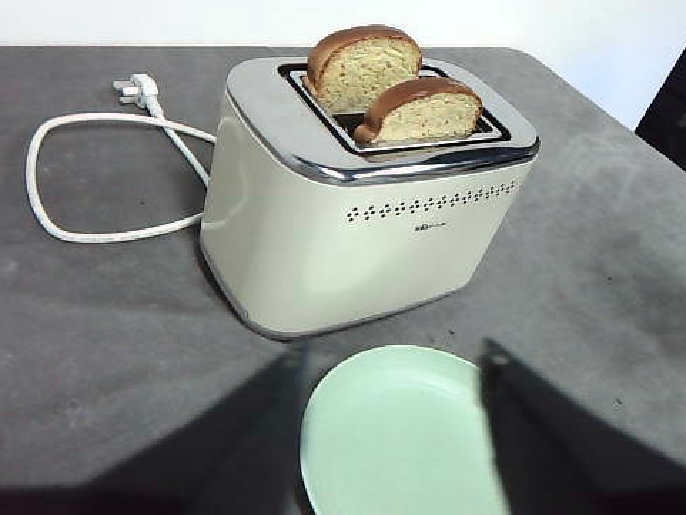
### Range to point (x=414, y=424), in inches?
18.7 inches

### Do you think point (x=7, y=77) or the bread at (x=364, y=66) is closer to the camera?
the bread at (x=364, y=66)

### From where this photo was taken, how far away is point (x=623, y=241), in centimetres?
78.1 centimetres

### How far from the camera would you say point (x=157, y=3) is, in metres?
0.790 metres

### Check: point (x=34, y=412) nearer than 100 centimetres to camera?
yep

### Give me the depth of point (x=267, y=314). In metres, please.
0.504 metres

